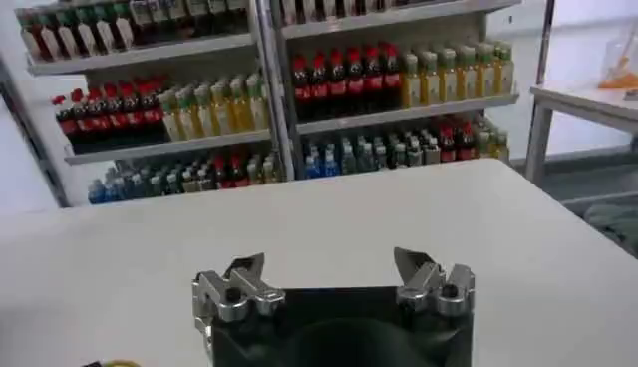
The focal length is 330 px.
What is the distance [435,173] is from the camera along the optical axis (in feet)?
2.04

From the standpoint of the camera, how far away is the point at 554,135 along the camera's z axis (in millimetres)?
2064

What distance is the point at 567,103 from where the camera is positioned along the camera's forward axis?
39.66 inches

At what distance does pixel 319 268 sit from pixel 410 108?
1.06 meters

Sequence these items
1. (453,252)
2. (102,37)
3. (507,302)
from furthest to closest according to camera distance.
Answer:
(102,37) → (453,252) → (507,302)

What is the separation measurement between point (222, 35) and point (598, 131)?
229.2 centimetres

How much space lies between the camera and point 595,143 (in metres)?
2.11

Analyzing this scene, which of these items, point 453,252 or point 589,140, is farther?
point 589,140

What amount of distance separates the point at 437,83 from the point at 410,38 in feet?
1.20

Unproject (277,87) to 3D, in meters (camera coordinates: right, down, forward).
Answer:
(-0.164, -0.370, 1.192)

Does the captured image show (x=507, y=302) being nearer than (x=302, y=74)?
Yes

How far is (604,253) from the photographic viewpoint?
1.221ft

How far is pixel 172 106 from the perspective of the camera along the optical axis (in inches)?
52.23

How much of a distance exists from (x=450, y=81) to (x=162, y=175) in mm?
1279

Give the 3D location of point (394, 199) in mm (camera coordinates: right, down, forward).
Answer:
(118, 17, 549)

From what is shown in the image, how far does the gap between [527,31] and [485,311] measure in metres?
1.86

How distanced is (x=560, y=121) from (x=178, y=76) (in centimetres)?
220.4

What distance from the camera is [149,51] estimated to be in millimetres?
1224

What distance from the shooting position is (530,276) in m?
0.35

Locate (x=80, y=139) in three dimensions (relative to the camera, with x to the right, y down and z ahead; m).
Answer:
(-1.016, -0.212, 1.367)

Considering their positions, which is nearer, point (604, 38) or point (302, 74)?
point (302, 74)

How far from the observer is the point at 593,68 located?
1.85 m

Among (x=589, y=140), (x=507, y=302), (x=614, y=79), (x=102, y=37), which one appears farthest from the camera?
(x=589, y=140)
